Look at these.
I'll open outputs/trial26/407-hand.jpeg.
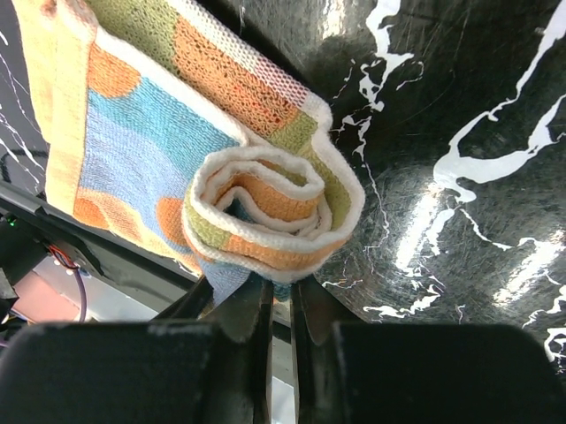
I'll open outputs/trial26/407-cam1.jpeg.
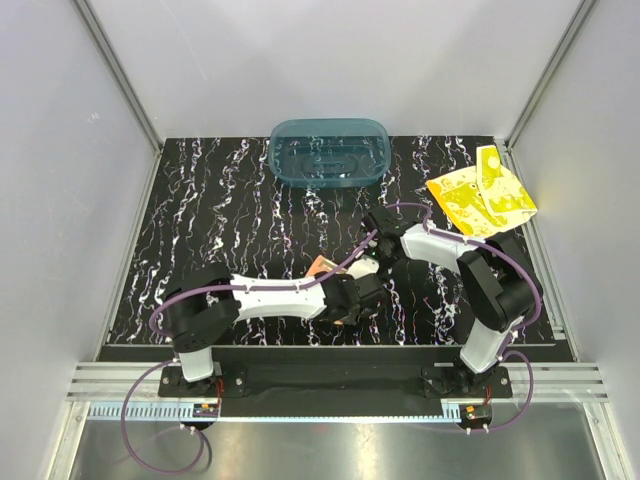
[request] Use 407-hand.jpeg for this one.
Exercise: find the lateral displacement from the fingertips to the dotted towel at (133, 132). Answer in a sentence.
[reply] Taken left-right from the claw, the dotted towel at (133, 132) is located 6.0 cm left.
